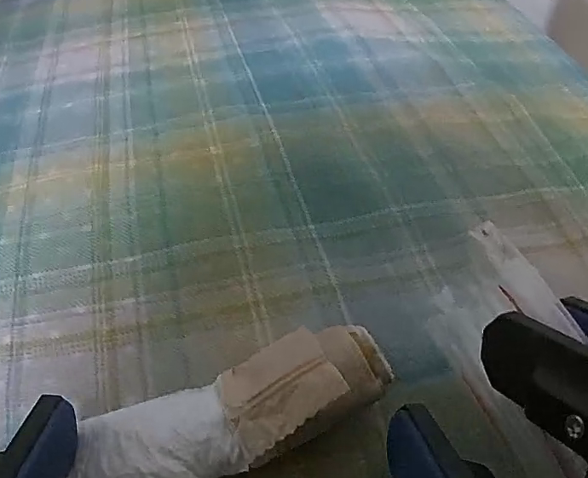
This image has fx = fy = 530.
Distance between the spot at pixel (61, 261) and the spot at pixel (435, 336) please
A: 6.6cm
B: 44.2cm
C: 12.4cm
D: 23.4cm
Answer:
C
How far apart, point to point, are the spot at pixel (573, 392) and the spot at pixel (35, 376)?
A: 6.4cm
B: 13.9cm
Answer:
B
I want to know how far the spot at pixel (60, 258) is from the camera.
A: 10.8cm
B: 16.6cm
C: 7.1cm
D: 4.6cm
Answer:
B
